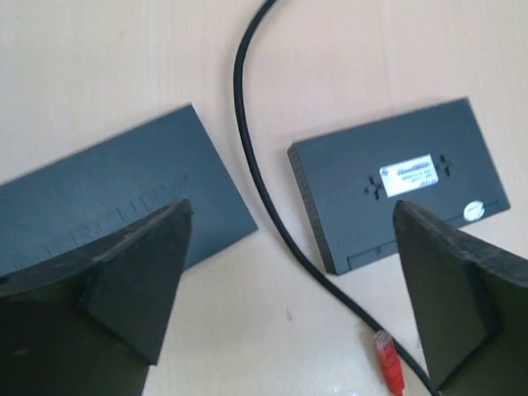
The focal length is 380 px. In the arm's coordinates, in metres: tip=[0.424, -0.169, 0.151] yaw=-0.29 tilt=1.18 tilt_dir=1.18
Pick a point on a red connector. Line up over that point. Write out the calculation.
Red connector: pixel (383, 362)
Where the gripper would land: (253, 240)
Error right in the picture ≈ 0.093 m
Error up in the picture ≈ -0.085 m
Picture right, in the arm's axes = (cos(yaw), sin(yaw)) = (cos(-0.29), sin(-0.29)) = (0.958, -0.286)
Picture up, in the arm's axes = (-sin(yaw), cos(yaw)) = (0.286, 0.958)
Move = error right × picture right + error up × picture up = 0.093 × (0.958, -0.286) + (-0.085) × (0.286, 0.958) = (0.065, -0.108) m
New position = tip + move = (0.424, -0.169) + (0.065, -0.108) = (0.489, -0.277) m
Length of the move = √(0.065² + (-0.108)²) = 0.126 m
Lined up before moving (within 0.02 m)? 0.126 ≥ 0.02, so no
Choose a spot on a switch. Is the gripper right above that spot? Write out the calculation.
Switch: pixel (398, 186)
Where the gripper would land: (253, 240)
Error right in the picture ≈ 0.105 m
Error up in the picture ≈ 0.039 m
Picture right, in the arm's axes = (cos(yaw), sin(yaw)) = (cos(-0.29), sin(-0.29)) = (0.958, -0.286)
Picture up, in the arm's axes = (-sin(yaw), cos(yaw)) = (0.286, 0.958)
Move = error right × picture right + error up × picture up = 0.105 × (0.958, -0.286) + 0.039 × (0.286, 0.958) = (0.112, 0.007) m
New position = tip + move = (0.424, -0.169) + (0.112, 0.007) = (0.536, -0.162) m
Length of the move = √(0.112² + 0.007²) = 0.112 m
Lined up (within 0.02 m)? 0.112 ≥ 0.02, so no
